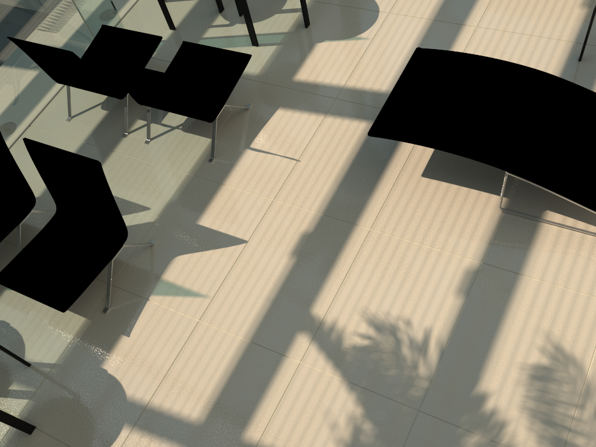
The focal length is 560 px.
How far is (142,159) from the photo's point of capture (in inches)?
196

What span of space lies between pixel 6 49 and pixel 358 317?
388cm

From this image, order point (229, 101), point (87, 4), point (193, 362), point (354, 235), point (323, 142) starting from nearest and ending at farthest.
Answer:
point (193, 362), point (354, 235), point (323, 142), point (229, 101), point (87, 4)

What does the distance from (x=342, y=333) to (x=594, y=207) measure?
1.78m

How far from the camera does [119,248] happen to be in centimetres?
406

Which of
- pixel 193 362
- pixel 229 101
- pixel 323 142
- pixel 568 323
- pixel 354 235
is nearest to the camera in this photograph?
pixel 568 323

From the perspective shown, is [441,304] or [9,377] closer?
[441,304]

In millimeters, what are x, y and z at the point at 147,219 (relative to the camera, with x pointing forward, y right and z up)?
(4544, -1198, 21)

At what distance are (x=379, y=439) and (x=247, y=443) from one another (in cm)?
82

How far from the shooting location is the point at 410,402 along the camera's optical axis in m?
3.27

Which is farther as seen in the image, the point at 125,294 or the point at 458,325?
the point at 125,294

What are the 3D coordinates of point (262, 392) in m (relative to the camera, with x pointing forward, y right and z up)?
(3.48, -0.23, -1.08)

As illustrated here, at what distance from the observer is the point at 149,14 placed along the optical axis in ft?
20.4

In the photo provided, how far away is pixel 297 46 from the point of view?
5.45 m

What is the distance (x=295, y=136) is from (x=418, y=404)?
2473 mm

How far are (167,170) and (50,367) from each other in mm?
1852

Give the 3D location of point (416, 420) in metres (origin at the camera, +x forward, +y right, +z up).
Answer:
(3.19, 0.71, -1.17)

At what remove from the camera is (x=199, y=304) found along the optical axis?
397cm

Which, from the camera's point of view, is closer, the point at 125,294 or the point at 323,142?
the point at 125,294

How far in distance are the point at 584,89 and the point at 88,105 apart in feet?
13.9

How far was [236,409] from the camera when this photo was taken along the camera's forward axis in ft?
11.3

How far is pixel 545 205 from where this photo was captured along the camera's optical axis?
394 cm

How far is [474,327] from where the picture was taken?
3487 millimetres
